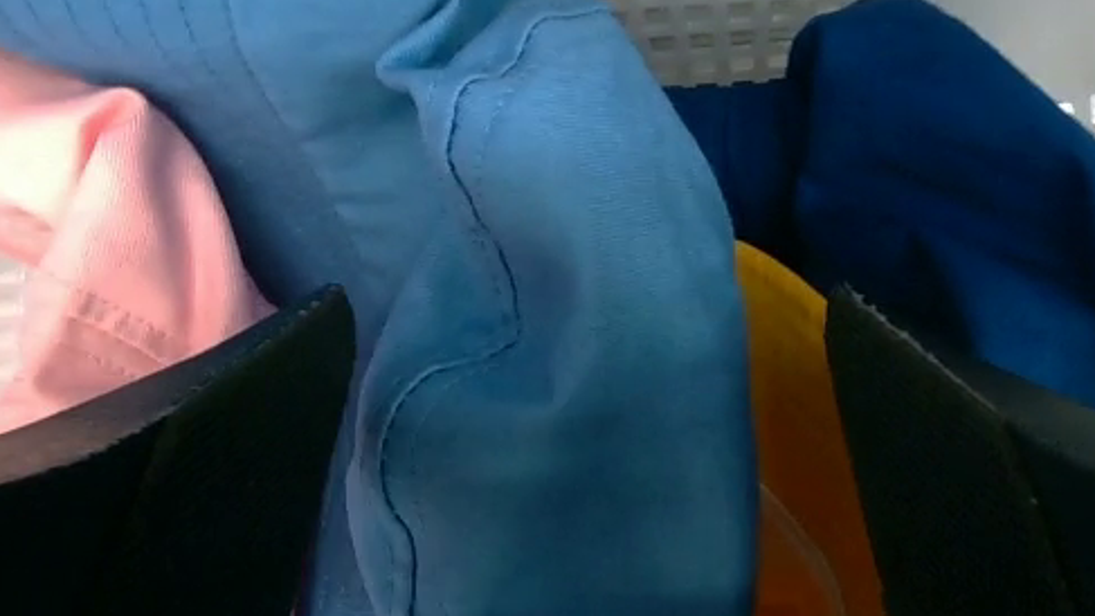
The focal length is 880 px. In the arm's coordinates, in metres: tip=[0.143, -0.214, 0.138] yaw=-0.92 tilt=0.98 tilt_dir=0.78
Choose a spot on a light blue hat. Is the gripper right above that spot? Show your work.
Light blue hat: pixel (500, 151)
Spot straight below the gripper: (591, 300)
Gap right in the picture ≈ -0.010 m
Gap up in the picture ≈ 0.023 m
Picture right, in the arm's axes = (cos(yaw), sin(yaw)) = (cos(-0.92), sin(-0.92)) = (0.606, -0.796)
Picture up, in the arm's axes = (-sin(yaw), cos(yaw)) = (0.796, 0.606)
Move = gap right × picture right + gap up × picture up = -0.010 × (0.606, -0.796) + 0.023 × (0.796, 0.606) = (0.012, 0.022) m
New position = tip + move = (0.143, -0.214) + (0.012, 0.022) = (0.155, -0.192) m
Length of the move = √(0.012² + 0.022²) = 0.025 m
Lined up (within 0.02 m)? 0.025 ≥ 0.02, so no
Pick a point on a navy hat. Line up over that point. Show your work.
Navy hat: pixel (994, 196)
Spot straight below the gripper: (591, 300)
Gap right in the picture ≈ 0.069 m
Gap up in the picture ≈ 0.018 m
Picture right, in the arm's axes = (cos(yaw), sin(yaw)) = (cos(-0.92), sin(-0.92)) = (0.606, -0.796)
Picture up, in the arm's axes = (-sin(yaw), cos(yaw)) = (0.796, 0.606)
Move = gap right × picture right + gap up × picture up = 0.069 × (0.606, -0.796) + 0.018 × (0.796, 0.606) = (0.056, -0.044) m
New position = tip + move = (0.143, -0.214) + (0.056, -0.044) = (0.199, -0.258) m
Length of the move = √(0.056² + (-0.044)²) = 0.071 m
Lined up already (within 0.02 m)? 0.071 ≥ 0.02, so no
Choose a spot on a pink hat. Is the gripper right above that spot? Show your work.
Pink hat: pixel (28, 216)
Spot straight below the gripper: (591, 300)
Gap right in the picture ≈ -0.121 m
Gap up in the picture ≈ 0.017 m
Picture right, in the arm's axes = (cos(yaw), sin(yaw)) = (cos(-0.92), sin(-0.92)) = (0.606, -0.796)
Picture up, in the arm's axes = (-sin(yaw), cos(yaw)) = (0.796, 0.606)
Move = gap right × picture right + gap up × picture up = -0.121 × (0.606, -0.796) + 0.017 × (0.796, 0.606) = (-0.060, 0.107) m
New position = tip + move = (0.143, -0.214) + (-0.060, 0.107) = (0.083, -0.107) m
Length of the move = √((-0.060)² + 0.107²) = 0.123 m
Lined up (within 0.02 m)? 0.123 ≥ 0.02, so no
